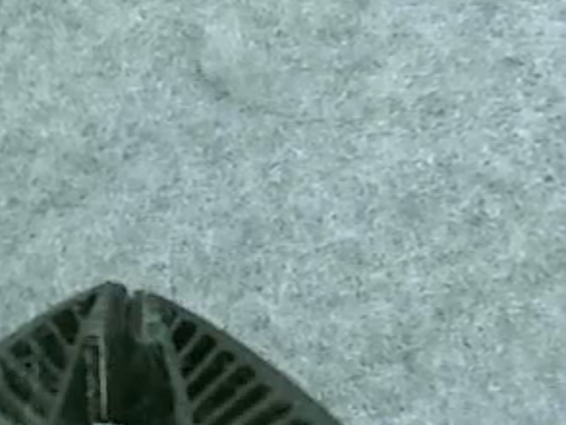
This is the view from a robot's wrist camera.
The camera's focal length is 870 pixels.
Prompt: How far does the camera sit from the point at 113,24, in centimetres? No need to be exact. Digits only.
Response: 23

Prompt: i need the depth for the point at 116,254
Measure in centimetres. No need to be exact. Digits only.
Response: 21

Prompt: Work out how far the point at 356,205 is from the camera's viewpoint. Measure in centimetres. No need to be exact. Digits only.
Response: 21

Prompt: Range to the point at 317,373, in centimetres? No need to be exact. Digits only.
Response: 20

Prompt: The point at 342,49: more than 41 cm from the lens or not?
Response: no

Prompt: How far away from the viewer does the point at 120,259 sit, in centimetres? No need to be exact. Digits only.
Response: 21

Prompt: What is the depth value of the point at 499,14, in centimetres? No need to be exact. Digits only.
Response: 22

